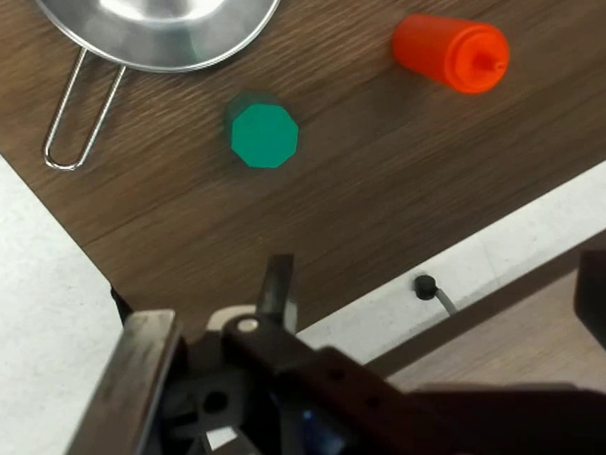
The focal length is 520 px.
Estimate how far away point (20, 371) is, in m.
1.110
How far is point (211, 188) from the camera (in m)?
0.335
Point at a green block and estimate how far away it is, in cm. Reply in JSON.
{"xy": [263, 135], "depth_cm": 28.5}
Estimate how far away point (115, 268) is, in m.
0.340
